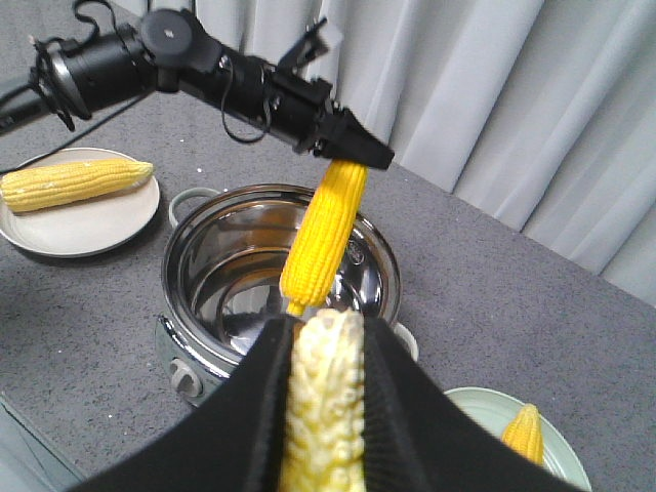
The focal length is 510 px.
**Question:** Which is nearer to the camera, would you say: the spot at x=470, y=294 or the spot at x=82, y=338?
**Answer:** spot at x=82, y=338

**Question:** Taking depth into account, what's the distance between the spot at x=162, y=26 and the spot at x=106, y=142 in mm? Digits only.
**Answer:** 427

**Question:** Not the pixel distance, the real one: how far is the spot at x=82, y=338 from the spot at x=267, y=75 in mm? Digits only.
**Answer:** 348

